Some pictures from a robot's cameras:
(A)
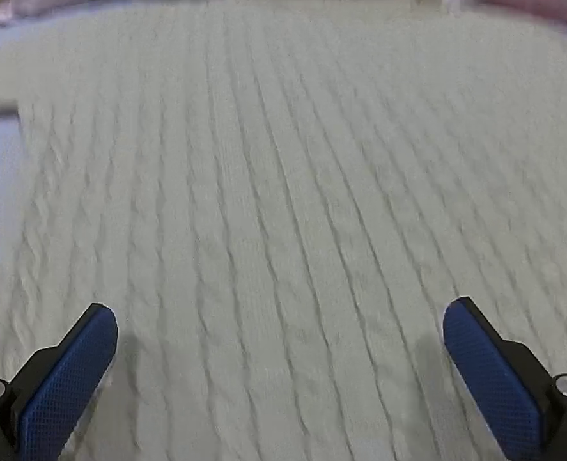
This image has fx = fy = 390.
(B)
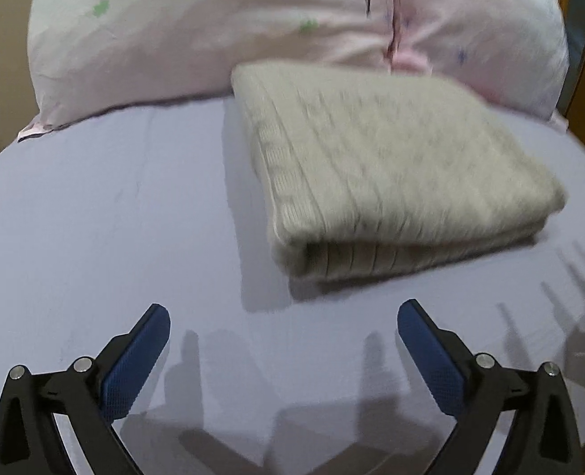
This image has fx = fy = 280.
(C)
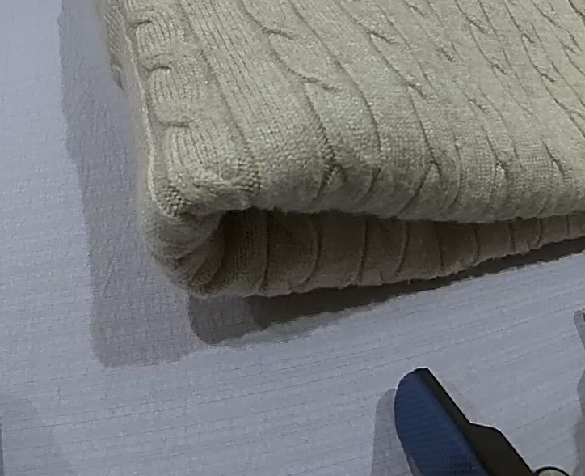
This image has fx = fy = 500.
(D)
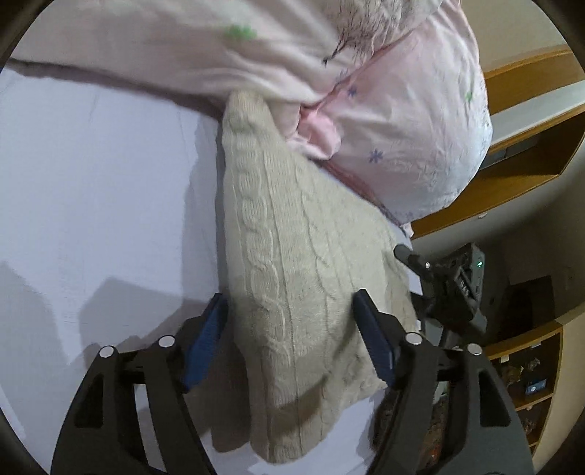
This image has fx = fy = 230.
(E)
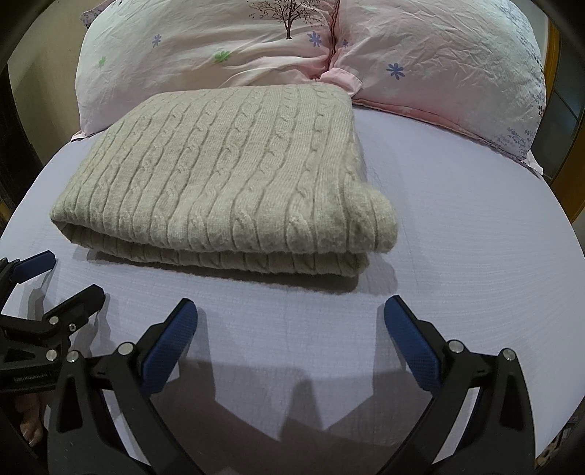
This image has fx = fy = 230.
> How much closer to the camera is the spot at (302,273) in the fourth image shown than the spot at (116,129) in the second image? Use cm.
13.2 centimeters
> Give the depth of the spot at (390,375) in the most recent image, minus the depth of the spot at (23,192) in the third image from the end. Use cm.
-4.5 centimeters
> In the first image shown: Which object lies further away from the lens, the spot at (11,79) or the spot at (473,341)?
the spot at (11,79)
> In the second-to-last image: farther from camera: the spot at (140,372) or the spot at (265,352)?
the spot at (265,352)
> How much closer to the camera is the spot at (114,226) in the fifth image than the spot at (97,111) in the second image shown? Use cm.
14.9 centimeters
